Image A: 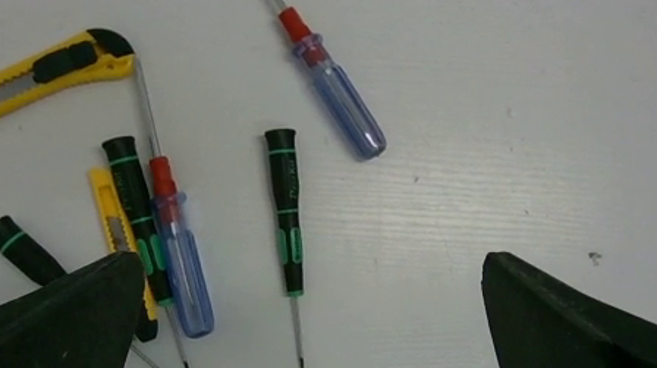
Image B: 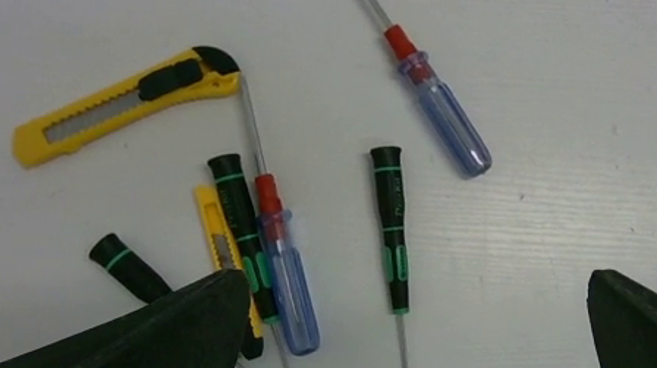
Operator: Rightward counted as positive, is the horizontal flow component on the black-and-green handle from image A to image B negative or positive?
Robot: positive
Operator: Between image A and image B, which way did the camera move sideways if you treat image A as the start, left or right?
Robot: left
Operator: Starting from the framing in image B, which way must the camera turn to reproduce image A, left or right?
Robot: right
